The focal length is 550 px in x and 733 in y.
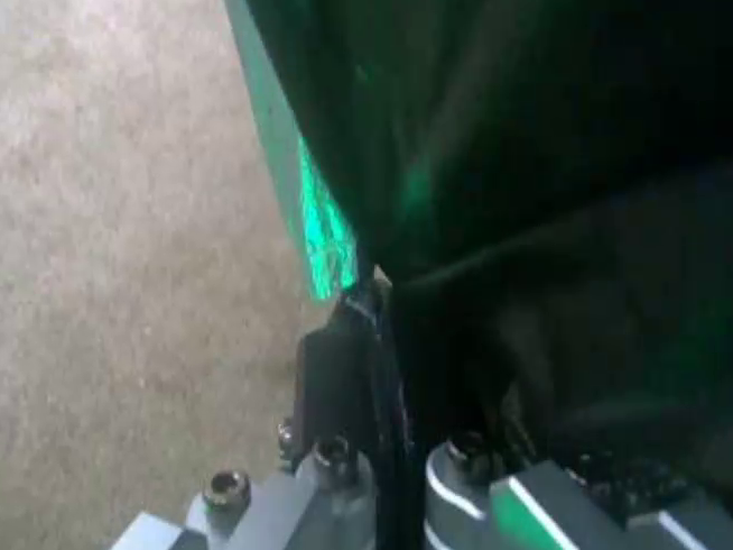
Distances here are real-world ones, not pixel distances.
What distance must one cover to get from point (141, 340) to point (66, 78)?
0.255m

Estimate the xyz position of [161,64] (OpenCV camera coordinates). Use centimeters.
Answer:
(-20.2, -15.5, 52.8)

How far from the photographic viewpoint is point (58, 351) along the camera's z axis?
1.198ft

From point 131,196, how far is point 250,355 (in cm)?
15.7

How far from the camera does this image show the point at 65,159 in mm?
455

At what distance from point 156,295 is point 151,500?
0.121 meters

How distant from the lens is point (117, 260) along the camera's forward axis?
1.339 feet

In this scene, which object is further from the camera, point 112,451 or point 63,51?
point 63,51

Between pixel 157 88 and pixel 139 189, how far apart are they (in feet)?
0.335

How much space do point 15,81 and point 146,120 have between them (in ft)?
0.456

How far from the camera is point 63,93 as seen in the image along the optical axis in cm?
49.6

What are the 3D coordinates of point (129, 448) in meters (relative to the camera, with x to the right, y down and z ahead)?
(-0.154, 0.084, 0.338)

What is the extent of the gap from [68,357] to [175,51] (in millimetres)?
275

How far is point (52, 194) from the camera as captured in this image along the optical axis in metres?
0.435

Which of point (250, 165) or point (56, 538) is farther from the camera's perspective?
point (250, 165)

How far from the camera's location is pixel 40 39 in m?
0.532

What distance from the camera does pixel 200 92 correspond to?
512mm

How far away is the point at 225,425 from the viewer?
35.4 cm

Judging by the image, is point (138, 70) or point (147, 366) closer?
point (147, 366)

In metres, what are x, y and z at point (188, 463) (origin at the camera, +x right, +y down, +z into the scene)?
(-0.114, 0.091, 0.338)

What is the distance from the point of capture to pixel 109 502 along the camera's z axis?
32.0 centimetres
